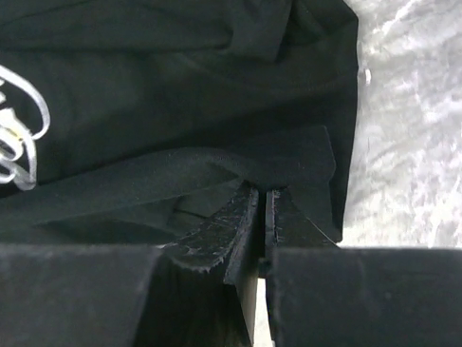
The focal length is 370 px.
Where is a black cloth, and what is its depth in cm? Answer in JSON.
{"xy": [169, 29], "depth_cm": 22.4}
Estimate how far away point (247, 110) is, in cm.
24.4
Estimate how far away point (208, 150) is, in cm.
23.9
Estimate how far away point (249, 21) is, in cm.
22.2
